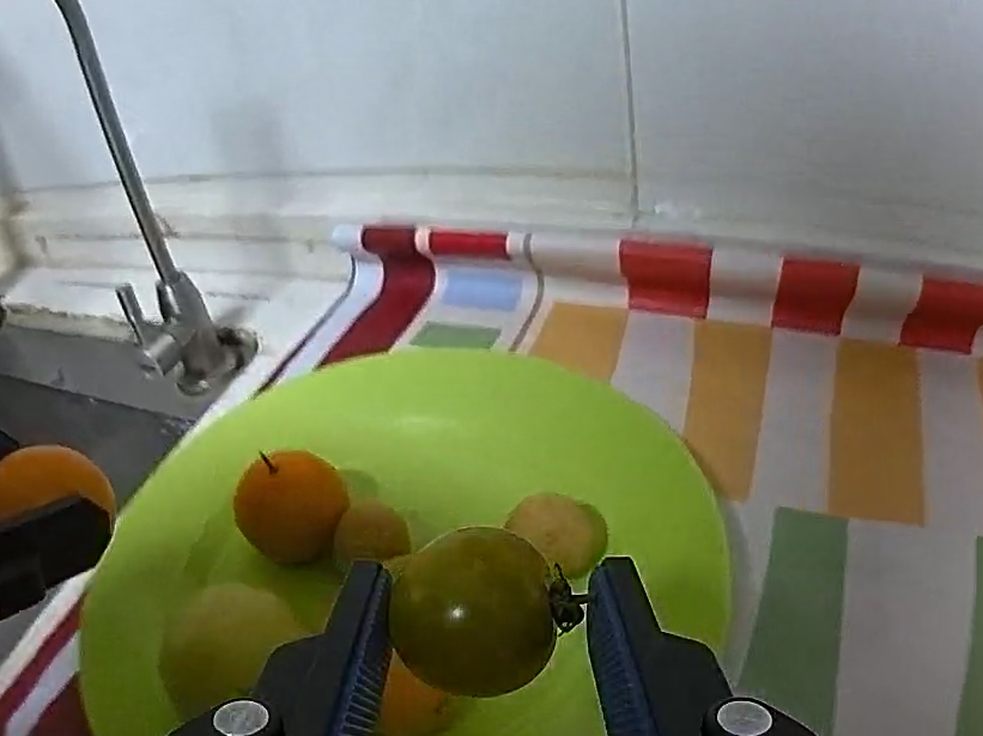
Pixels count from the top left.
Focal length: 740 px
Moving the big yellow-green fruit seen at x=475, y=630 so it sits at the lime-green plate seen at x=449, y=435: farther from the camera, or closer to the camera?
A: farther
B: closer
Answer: A
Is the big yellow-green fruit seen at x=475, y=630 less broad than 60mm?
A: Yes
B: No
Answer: A
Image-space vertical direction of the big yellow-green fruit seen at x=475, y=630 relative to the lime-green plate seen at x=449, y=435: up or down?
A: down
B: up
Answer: A
